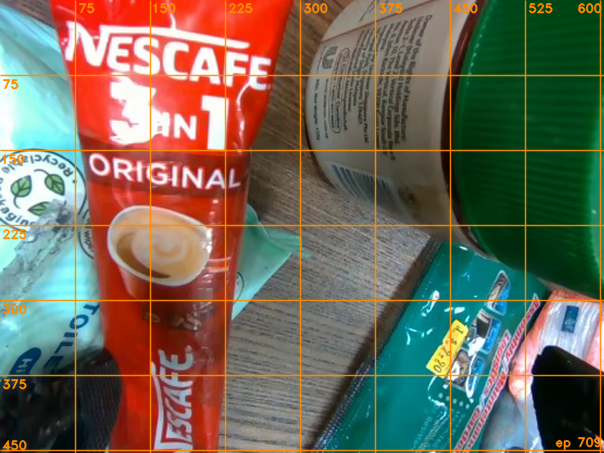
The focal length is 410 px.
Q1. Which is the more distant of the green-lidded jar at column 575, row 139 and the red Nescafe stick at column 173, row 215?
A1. the red Nescafe stick

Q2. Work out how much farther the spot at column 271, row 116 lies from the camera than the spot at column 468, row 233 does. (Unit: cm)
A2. ~4.1 cm

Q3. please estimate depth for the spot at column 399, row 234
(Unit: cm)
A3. ~15.1 cm

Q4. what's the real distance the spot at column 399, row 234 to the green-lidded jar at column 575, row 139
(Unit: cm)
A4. ~10.1 cm

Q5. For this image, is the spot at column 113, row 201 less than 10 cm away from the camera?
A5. yep

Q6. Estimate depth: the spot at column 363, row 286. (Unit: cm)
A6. ~15.0 cm

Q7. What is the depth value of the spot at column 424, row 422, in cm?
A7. ~15.8 cm

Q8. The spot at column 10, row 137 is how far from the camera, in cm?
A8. ~8.9 cm

